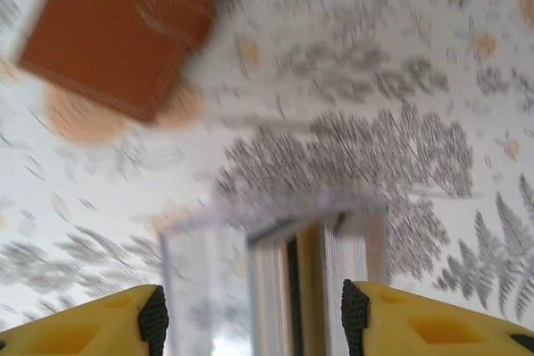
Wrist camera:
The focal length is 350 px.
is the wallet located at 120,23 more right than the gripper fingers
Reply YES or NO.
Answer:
NO
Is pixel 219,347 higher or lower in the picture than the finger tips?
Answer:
Pixel 219,347 is lower in the picture.
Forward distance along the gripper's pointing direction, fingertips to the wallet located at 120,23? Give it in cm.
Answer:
10.6 cm in the pointing direction.
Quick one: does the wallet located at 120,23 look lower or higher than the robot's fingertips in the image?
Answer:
The wallet located at 120,23 is higher in the image.
